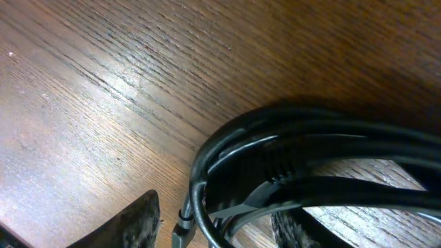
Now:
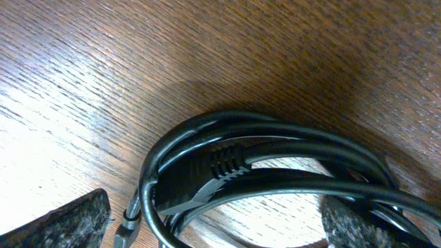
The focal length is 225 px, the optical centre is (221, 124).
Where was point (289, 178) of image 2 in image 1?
moved
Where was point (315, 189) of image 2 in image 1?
moved
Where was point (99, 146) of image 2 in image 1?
[183, 117]
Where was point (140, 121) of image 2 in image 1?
[235, 88]
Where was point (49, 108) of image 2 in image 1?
[134, 73]
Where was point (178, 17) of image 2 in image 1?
out of view
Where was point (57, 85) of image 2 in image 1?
[144, 46]
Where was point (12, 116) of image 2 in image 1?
[98, 82]
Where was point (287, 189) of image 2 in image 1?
moved
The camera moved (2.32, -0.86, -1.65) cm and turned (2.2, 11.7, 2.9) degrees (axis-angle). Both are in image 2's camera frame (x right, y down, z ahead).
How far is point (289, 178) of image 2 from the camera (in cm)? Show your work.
In image 1: it moved, so can't triangulate
Depth by eye ≈ 8.4 cm
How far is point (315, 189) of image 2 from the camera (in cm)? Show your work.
In image 1: it moved, so can't triangulate
Depth by eye ≈ 8.2 cm
